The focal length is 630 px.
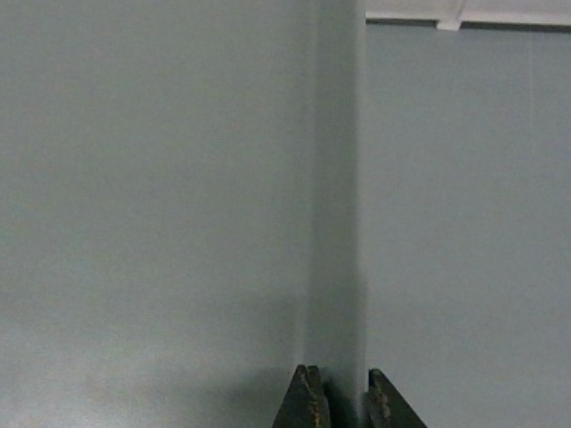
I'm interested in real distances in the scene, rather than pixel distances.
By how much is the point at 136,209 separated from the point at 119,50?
0.128ft

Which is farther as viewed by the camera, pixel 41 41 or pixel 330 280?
pixel 41 41

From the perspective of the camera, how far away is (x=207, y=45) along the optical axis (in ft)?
0.451

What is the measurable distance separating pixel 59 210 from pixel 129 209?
13 millimetres

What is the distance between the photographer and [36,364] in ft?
0.347

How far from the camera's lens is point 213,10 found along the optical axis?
0.141 meters

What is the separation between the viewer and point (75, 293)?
0.367ft

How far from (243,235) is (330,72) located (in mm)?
37

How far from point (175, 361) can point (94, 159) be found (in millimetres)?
44

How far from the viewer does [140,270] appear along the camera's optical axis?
11.4 centimetres

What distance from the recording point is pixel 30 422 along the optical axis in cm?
10.2

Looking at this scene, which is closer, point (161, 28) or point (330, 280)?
point (330, 280)

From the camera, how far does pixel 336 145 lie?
0.118 metres

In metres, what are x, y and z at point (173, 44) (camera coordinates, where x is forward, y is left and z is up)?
(0.138, 0.024, 0.037)

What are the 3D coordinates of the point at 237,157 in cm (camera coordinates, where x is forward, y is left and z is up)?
(12.5, 1.0, 1.1)

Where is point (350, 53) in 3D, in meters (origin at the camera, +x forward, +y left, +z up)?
(0.120, -0.012, 0.030)

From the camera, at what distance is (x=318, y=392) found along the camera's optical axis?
8.7 centimetres

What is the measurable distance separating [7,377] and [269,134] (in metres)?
0.067

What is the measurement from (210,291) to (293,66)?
0.172ft

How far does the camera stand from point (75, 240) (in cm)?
11.6
